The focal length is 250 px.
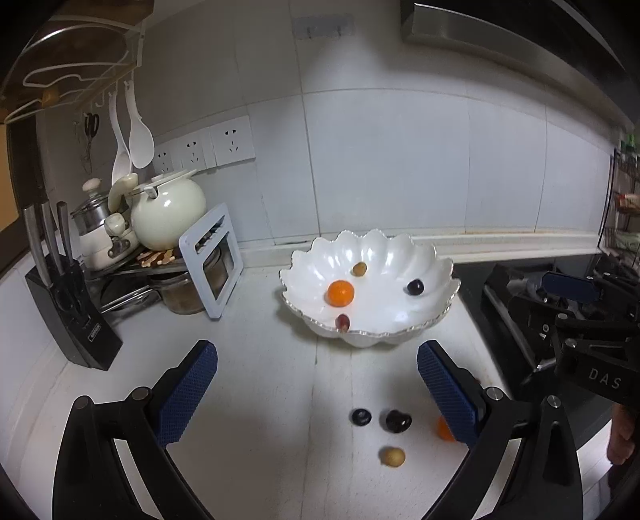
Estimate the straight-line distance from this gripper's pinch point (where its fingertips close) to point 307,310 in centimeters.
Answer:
24.1

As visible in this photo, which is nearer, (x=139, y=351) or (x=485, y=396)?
(x=485, y=396)

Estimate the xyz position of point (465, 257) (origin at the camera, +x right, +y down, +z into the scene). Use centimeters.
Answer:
(34.4, -3.2, 49.6)

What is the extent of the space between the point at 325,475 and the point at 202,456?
14.6cm

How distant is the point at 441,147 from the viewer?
403mm

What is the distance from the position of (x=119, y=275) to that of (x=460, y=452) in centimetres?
59.4

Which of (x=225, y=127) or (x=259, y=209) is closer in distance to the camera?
(x=225, y=127)

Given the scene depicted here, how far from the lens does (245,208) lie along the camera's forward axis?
504mm

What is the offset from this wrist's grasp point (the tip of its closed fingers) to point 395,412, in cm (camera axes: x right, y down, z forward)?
(8.6, 11.9, 9.4)

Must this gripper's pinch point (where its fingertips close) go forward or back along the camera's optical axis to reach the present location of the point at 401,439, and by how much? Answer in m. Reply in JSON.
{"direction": "forward", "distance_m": 0.081}

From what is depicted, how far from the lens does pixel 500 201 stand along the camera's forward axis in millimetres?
446

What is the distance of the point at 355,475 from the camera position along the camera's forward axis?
0.185m

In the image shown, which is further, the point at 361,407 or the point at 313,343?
the point at 313,343

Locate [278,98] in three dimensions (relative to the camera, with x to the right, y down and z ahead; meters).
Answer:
(-0.073, -0.323, 0.375)

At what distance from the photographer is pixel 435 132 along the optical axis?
38.7cm

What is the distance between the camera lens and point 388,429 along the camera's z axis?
0.225 metres

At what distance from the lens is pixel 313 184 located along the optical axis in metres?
0.471

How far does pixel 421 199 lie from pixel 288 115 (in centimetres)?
31.8

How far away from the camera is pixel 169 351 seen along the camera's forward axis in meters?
0.358

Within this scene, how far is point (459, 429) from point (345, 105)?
0.481 meters

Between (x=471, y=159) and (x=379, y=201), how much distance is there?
232mm

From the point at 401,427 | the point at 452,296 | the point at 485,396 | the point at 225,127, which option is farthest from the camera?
the point at 225,127

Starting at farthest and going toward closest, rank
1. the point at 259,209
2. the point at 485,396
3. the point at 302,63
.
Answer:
the point at 259,209 > the point at 302,63 > the point at 485,396

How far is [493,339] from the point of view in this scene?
0.294 m

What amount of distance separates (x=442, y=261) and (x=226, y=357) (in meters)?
0.389

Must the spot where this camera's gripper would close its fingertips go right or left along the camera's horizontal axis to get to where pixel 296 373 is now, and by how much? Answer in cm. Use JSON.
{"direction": "left", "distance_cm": 2.7}

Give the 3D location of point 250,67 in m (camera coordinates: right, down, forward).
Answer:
(-0.127, -0.387, 0.337)
